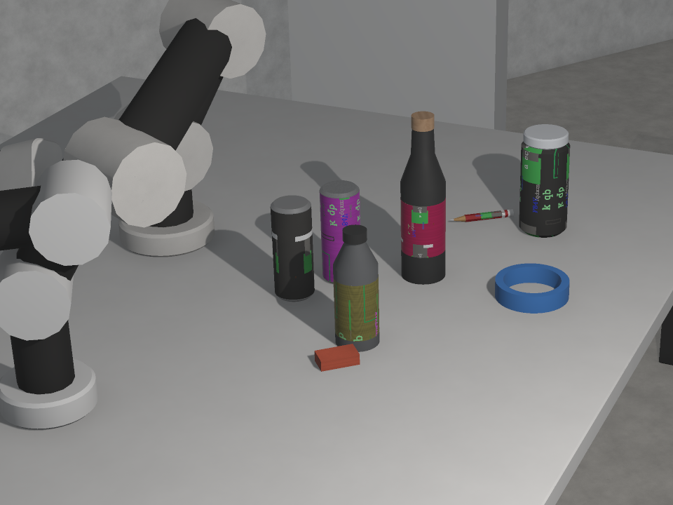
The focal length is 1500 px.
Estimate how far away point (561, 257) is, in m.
2.076
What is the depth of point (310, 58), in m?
3.902
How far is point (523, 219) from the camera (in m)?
2.134
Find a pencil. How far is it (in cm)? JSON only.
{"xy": [485, 216], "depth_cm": 218.7}
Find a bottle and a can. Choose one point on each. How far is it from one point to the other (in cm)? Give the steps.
Bottle: pixel (423, 207), depth ≈ 196.3 cm
Can: pixel (292, 247), depth ≈ 194.0 cm
Difference across the image ≈ 17.8 cm
Depth difference = 196.3 - 194.0 = 2.3 cm
Distance = √(difference across the image² + depth difference²) = √(17.8² + 2.3²) = 17.9 cm
